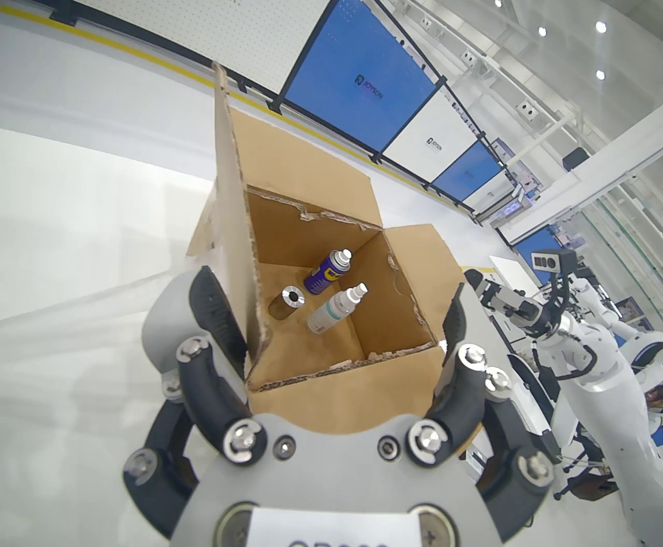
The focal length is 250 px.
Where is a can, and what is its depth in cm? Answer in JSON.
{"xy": [327, 271], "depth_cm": 42.7}
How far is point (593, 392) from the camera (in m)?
0.384
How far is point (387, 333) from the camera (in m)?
0.461
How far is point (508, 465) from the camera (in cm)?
6.2
